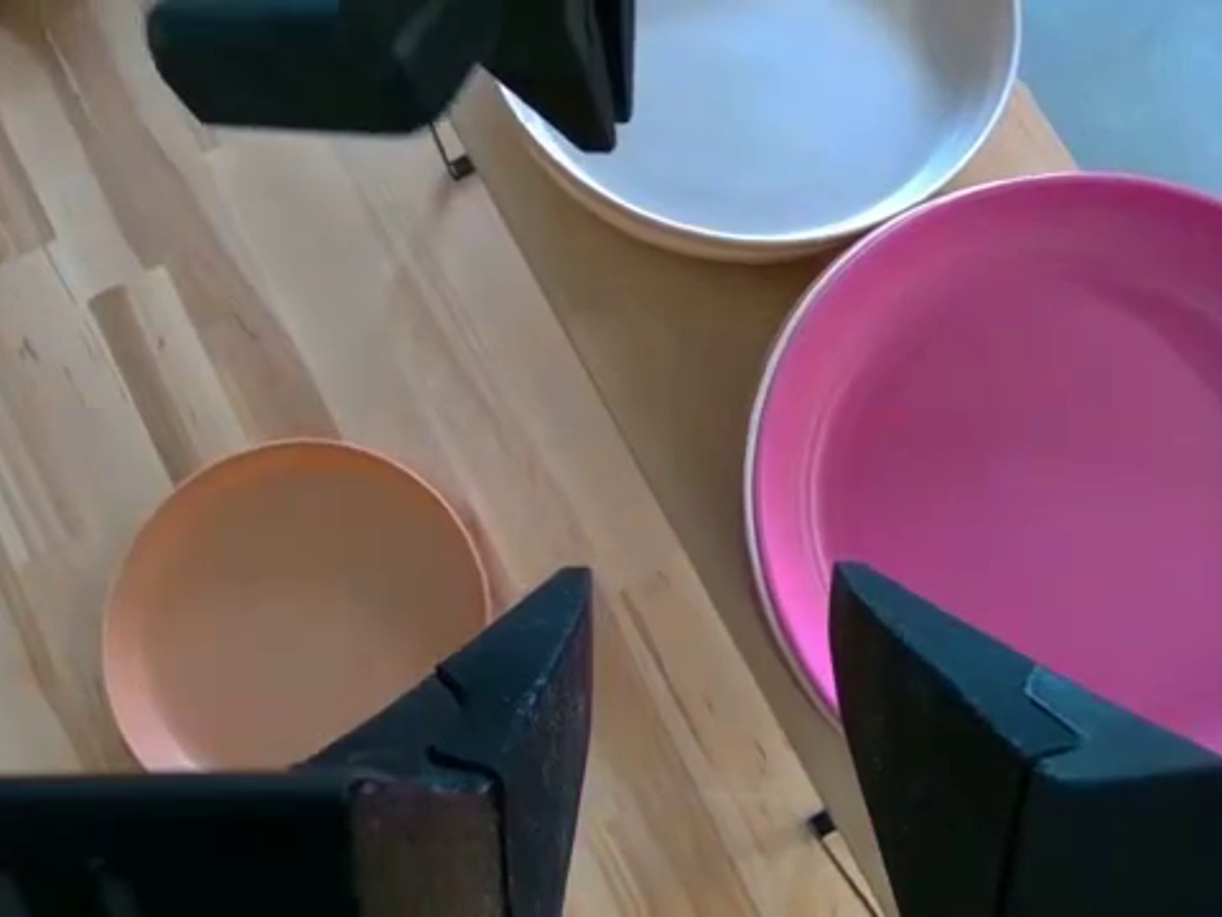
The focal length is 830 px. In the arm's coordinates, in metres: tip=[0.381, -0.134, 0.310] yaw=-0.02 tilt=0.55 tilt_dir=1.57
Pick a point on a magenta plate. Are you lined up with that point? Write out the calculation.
Magenta plate: pixel (1095, 444)
Spot straight below the gripper: (663, 616)
Gap right in the image ≈ 0.135 m
Gap up in the image ≈ 0.054 m
Image right, in the arm's axes = (cos(yaw), sin(yaw)) = (cos(-0.02), sin(-0.02)) = (1.000, -0.020)
Image up, in the arm's axes = (-sin(yaw), cos(yaw)) = (0.020, 1.000)
Move = gap right × image right + gap up × image up = 0.135 × (1.000, -0.020) + 0.054 × (0.020, 1.000) = (0.136, 0.051) m
New position = tip + move = (0.381, -0.134) + (0.136, 0.051) = (0.517, -0.083) m
Length of the move = √(0.136² + 0.051²) = 0.145 m
Lined up (within 0.02 m)? 0.145 ≥ 0.02, so no
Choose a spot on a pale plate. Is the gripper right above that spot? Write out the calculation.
Pale plate: pixel (777, 115)
Spot straight below the gripper: (663, 616)
Gap right in the image ≈ 0.038 m
Gap up in the image ≈ 0.181 m
Image right, in the arm's axes = (cos(yaw), sin(yaw)) = (cos(-0.02), sin(-0.02)) = (1.000, -0.020)
Image up, in the arm's axes = (-sin(yaw), cos(yaw)) = (0.020, 1.000)
Move = gap right × image right + gap up × image up = 0.038 × (1.000, -0.020) + 0.181 × (0.020, 1.000) = (0.042, 0.180) m
New position = tip + move = (0.381, -0.134) + (0.042, 0.180) = (0.423, 0.046) m
Length of the move = √(0.042² + 0.180²) = 0.185 m
Lined up (within 0.02 m)? 0.185 ≥ 0.02, so no
